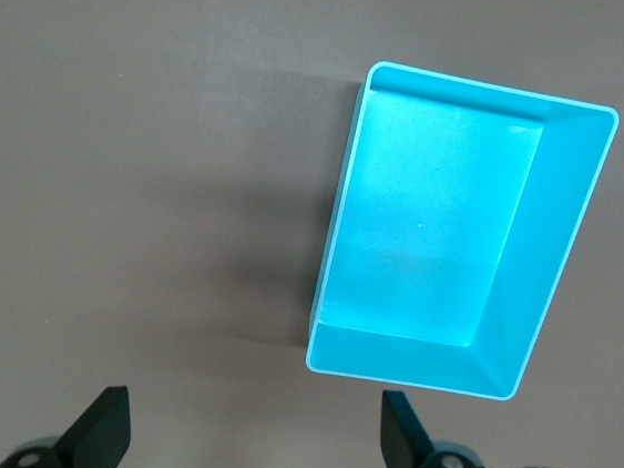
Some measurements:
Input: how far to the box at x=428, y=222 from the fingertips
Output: 0.407 m
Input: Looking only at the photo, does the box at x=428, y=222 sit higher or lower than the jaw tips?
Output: higher
